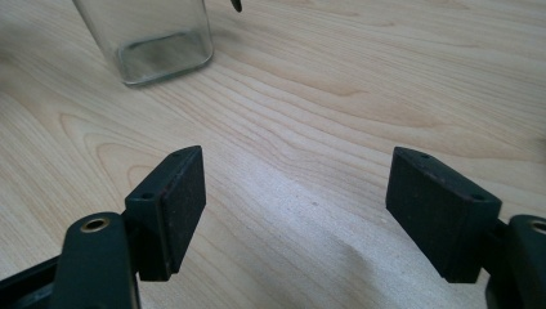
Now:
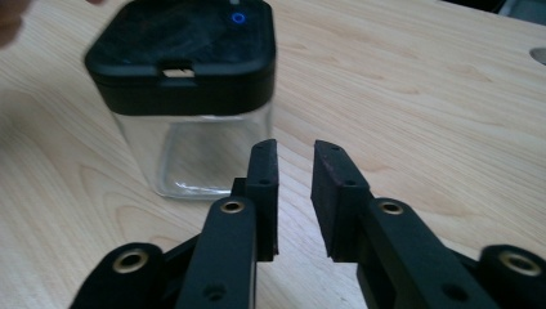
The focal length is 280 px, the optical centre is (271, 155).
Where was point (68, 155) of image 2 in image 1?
[48, 106]
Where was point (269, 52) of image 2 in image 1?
moved
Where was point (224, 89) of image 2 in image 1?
moved
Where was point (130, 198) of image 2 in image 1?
[109, 137]
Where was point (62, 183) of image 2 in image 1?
[43, 130]
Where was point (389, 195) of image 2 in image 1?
[361, 114]
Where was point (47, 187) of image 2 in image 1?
[28, 134]
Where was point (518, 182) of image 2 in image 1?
[489, 93]
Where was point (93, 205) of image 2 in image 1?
[74, 145]
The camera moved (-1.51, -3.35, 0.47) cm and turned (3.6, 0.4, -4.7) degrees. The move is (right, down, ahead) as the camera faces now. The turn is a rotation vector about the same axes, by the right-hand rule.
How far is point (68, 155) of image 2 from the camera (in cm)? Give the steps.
Match in image 1: (48, 106)
Lens distortion: small
Corrected for the turn = (48, 106) rotated by (-3.6, -0.4, 4.7) degrees = (51, 106)
Disparity in y = 106 − 155 = -49 px
Pixels from centre = 106 − 155 = -49 px
Depth = (focal length × move down − pixels from centre × move ahead) / disparity = (280 × (-3.35) − (-49) × 0.47) / (-49) = (-938 − (-23.03)) / (-49) = -914.97 / (-49) = 18.7 cm
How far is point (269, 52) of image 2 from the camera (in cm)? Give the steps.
Match in image 1: it moved, so can't triangulate
Depth by eye ≈ 11.0 cm
